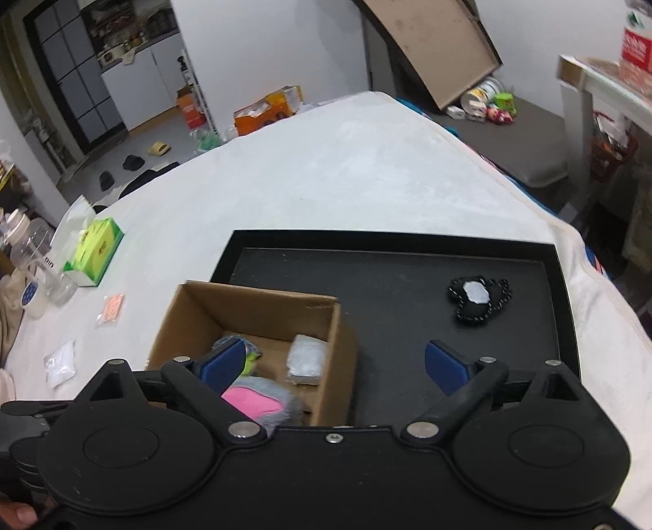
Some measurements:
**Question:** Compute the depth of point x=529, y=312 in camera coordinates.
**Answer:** Maybe 11.5 inches.

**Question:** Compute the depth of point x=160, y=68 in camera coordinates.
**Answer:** Maybe 72.0 inches.

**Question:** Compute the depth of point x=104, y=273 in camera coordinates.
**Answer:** Maybe 18.6 inches.

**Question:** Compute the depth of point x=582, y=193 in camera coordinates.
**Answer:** Maybe 19.2 inches.

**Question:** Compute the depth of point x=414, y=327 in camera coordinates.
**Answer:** Maybe 12.2 inches.

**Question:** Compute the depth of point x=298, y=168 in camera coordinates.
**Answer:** Maybe 20.8 inches.

